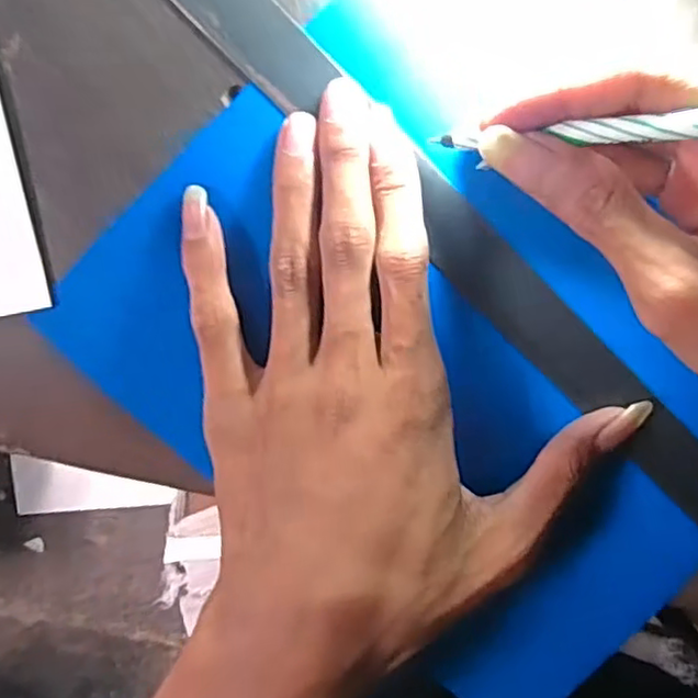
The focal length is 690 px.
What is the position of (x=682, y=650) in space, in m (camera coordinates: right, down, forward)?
(0.194, 0.176, 0.374)

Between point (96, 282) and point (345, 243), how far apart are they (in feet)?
0.292

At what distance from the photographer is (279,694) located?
205 mm

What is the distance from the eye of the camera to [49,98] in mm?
245

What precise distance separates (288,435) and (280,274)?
5.1cm

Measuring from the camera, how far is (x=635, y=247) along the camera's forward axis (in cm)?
17.7

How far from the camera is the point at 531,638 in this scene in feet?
0.821

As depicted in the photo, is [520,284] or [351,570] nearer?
[351,570]

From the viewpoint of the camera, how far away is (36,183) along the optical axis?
24.9cm

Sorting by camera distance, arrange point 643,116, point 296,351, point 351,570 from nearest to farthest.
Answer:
point 643,116, point 351,570, point 296,351

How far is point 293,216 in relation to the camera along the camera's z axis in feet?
0.752

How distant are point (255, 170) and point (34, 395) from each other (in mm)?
109

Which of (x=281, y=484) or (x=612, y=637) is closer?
(x=281, y=484)

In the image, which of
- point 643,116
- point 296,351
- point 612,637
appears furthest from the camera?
point 612,637

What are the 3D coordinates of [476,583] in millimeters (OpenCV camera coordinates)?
(41, 74, 215)

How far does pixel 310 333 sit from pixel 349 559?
72 mm

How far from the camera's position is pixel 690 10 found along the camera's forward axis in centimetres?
22.4

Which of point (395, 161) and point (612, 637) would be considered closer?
point (395, 161)

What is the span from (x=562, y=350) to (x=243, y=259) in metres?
0.115

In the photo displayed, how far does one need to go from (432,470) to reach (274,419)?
0.174ft

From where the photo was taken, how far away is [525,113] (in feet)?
0.605

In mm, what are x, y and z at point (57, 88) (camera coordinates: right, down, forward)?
(-92, -84, 245)

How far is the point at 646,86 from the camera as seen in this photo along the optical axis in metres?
0.167
